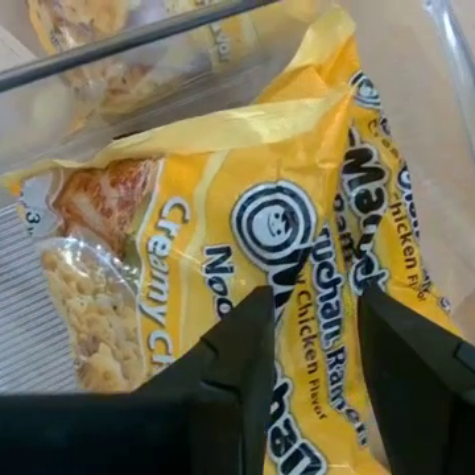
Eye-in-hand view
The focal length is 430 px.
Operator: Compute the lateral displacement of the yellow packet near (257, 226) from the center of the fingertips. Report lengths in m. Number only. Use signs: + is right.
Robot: -0.018
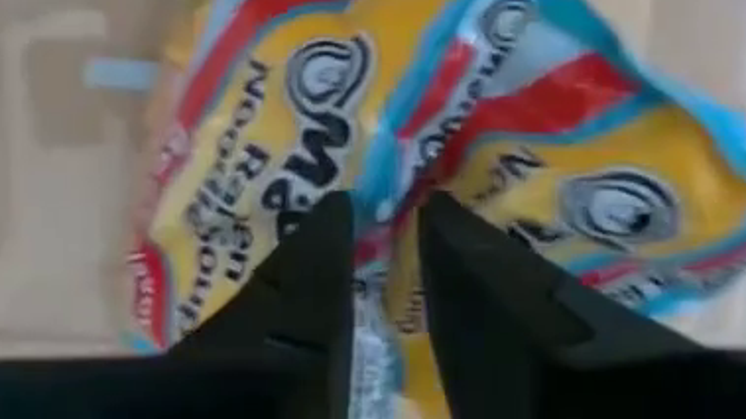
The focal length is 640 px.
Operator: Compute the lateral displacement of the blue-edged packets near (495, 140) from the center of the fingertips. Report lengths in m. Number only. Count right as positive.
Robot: 0.026
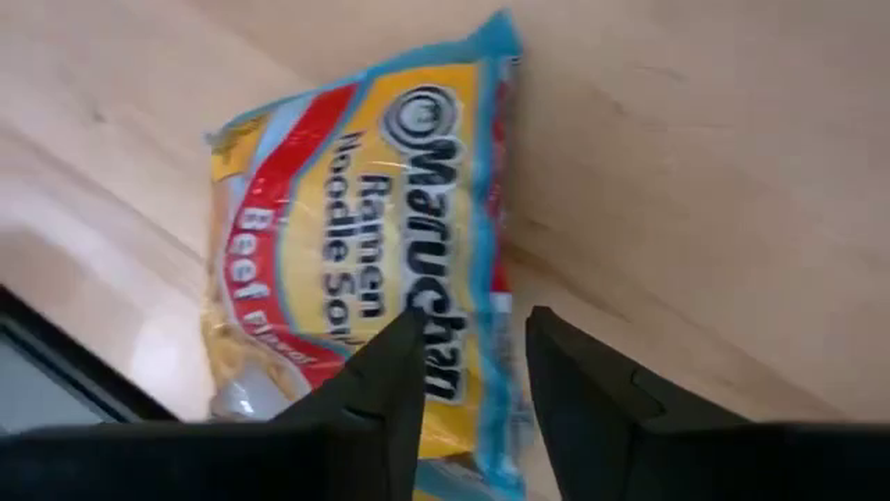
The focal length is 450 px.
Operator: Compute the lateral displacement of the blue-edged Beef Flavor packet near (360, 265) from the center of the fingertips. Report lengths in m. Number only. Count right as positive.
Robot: -0.032
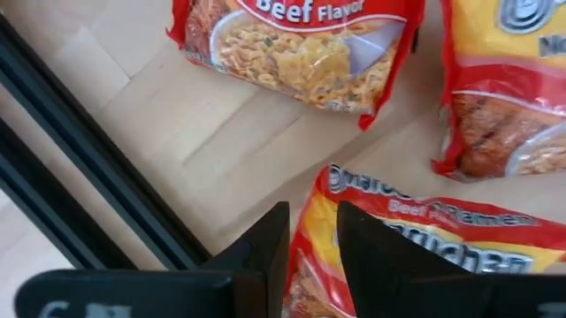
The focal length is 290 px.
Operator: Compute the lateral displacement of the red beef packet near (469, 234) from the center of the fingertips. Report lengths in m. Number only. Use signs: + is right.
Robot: 0.075
